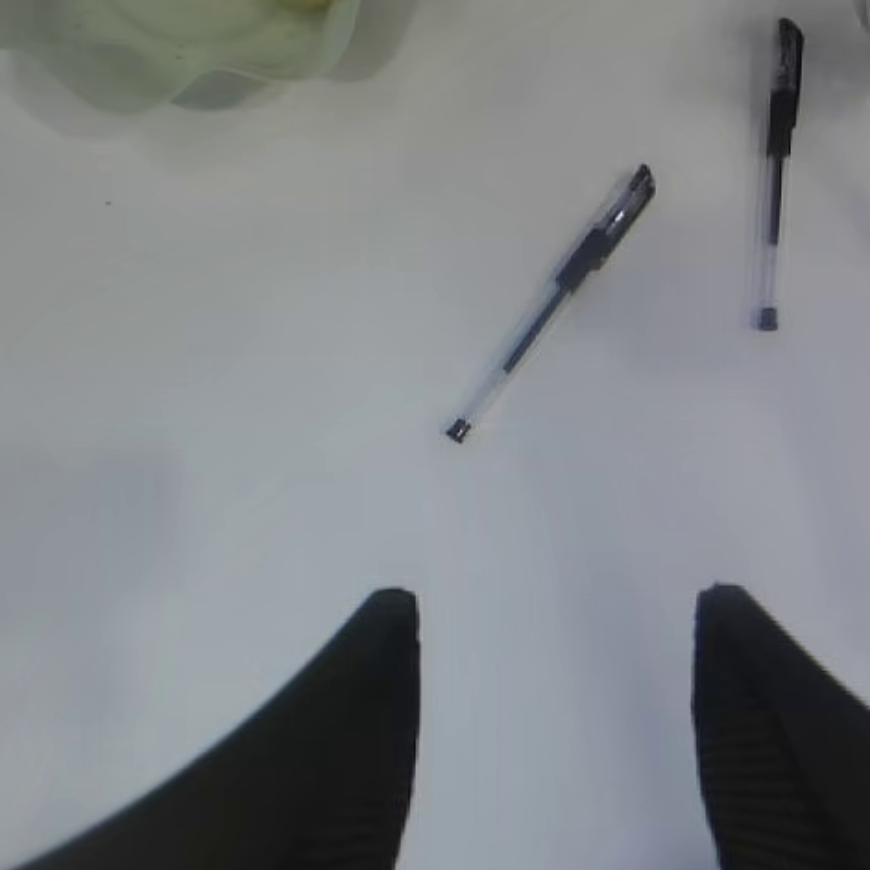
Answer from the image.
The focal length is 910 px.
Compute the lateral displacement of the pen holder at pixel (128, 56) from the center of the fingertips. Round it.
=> left by 19 centimetres
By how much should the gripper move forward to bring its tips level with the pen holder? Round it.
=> 33 centimetres
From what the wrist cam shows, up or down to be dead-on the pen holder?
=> up
